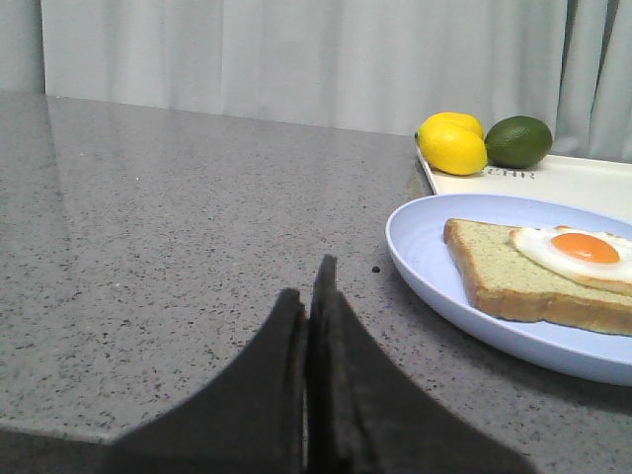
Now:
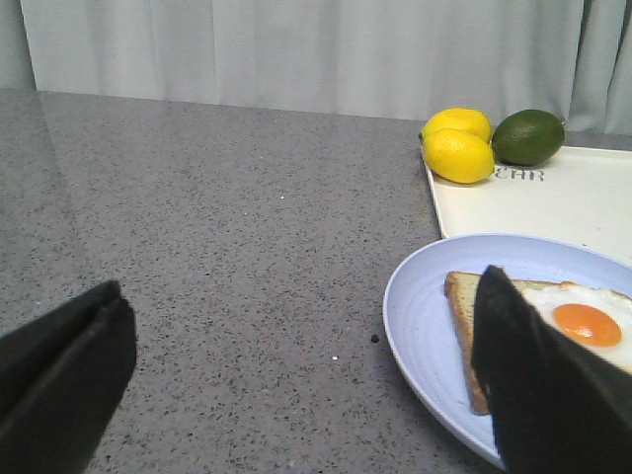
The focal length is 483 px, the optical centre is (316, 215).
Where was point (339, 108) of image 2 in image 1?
[337, 122]
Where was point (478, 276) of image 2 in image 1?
[477, 222]
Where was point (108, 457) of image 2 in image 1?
[105, 334]
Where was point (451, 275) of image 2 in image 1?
[451, 220]
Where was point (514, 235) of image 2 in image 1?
[510, 196]
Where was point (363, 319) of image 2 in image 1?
[364, 256]
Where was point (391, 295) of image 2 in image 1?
[393, 226]
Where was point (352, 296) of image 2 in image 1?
[352, 241]
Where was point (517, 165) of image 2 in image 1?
[509, 167]
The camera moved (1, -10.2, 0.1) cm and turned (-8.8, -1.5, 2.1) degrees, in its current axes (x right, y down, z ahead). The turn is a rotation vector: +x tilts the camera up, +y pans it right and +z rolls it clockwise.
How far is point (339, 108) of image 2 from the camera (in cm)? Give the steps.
Same point in image 1: (337, 122)
Lens distortion: small
Corrected for the turn = (337, 122) rotated by (8.8, 1.5, -2.1) degrees = (346, 41)
Shift in y = 41 - 108 = -67 px
Pixels from centre = 41 - 215 = -174 px
Depth = (focal length * move down - pixels from centre * move ahead) / shift = (483 * (-10.2) - (-174) * 0.1) / (-67) = (-4926.6 - (-17.4)) / (-67) = -4909.2 / (-67) = 73.3 cm
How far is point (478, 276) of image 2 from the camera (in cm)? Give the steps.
Same point in image 1: (477, 222)
Lens distortion: small
Corrected for the turn = (477, 222) rotated by (8.8, 1.5, -2.1) degrees = (492, 141)
Shift in y = 141 - 276 = -135 px
Pixels from centre = 141 - 215 = -74 px
Depth = (focal length * move down - pixels from centre * move ahead) / shift = (483 * (-10.2) - (-74) * 0.1) / (-135) = (-4926.6 - (-7.4)) / (-135) = -4919.2 / (-135) = 36.4 cm
